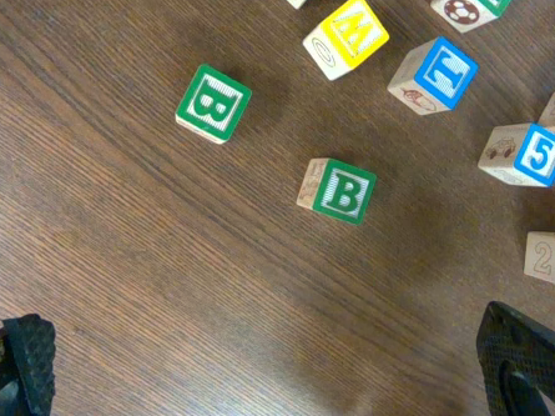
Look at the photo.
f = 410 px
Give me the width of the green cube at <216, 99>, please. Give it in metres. Roughly 0.029 m.
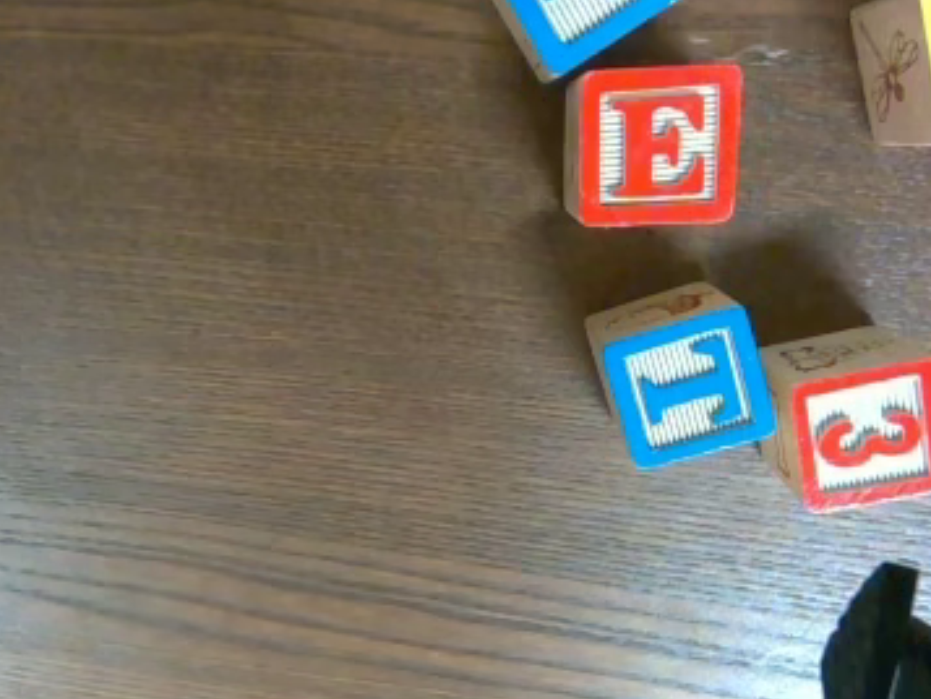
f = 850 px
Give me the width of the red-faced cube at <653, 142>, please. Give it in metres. Roughly 0.033 m.
